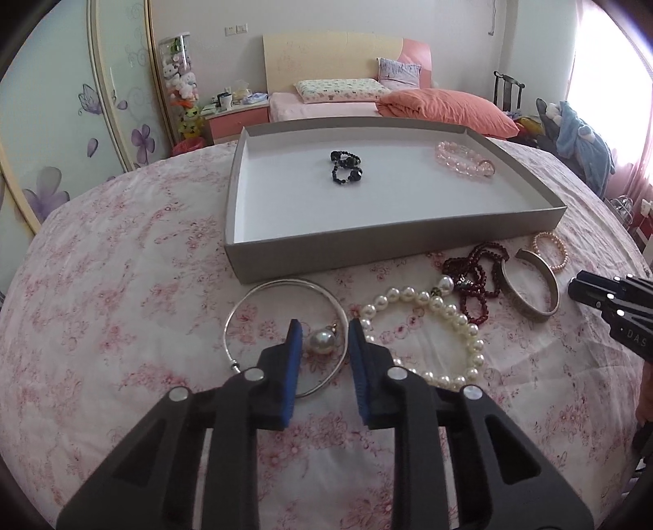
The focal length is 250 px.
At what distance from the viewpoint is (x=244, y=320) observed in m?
0.137

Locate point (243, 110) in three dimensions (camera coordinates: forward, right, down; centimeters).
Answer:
(145.3, -57.9, -109.7)

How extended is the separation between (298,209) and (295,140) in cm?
13.0

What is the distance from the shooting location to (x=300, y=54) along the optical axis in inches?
55.96

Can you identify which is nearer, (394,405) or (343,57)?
(394,405)

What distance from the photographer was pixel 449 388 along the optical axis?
10.8 centimetres

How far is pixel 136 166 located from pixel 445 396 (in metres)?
1.709

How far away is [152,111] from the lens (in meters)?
1.253

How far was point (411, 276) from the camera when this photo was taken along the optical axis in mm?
156

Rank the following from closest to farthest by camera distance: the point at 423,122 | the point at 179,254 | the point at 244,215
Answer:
the point at 179,254 → the point at 244,215 → the point at 423,122

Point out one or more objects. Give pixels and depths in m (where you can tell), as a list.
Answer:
- big pearl (323, 341): 0.122 m
- white pearl bracelet (425, 334)

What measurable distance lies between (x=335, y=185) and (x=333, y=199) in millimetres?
22

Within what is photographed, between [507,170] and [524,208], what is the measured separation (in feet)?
0.229

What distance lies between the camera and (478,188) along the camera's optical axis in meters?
0.230

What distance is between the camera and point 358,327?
0.108 m

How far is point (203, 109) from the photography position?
1469 mm

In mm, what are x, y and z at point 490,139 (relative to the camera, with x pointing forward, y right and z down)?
(372, 328, -253)

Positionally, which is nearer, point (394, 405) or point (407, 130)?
point (394, 405)
